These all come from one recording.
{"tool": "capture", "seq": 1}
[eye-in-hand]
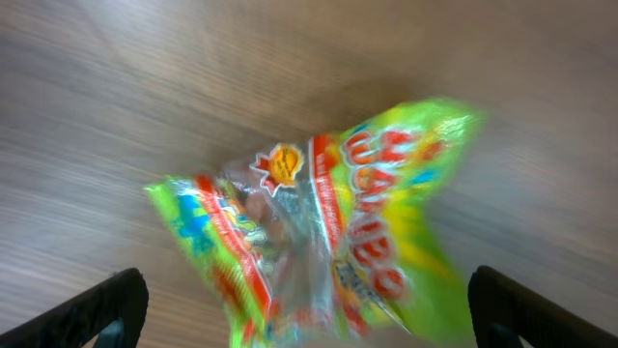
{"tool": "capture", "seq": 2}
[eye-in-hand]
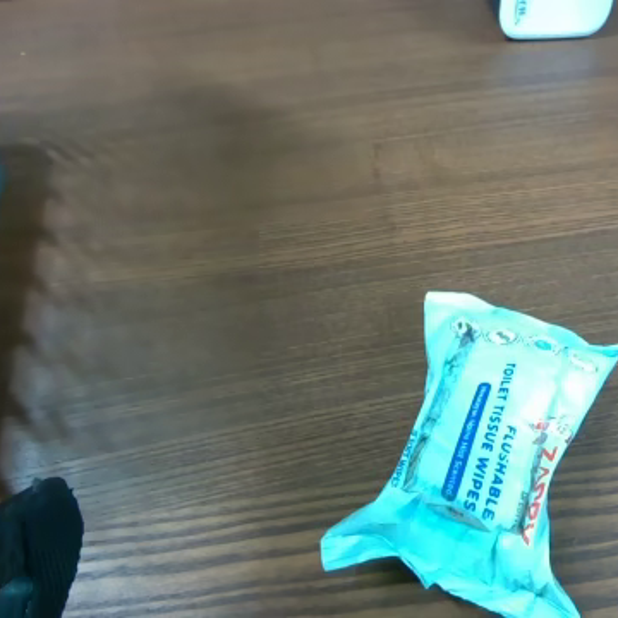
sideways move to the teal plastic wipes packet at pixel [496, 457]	1.6 inches right.
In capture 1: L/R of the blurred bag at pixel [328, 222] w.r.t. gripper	Right.
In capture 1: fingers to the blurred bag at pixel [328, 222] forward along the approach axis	2.6 inches.
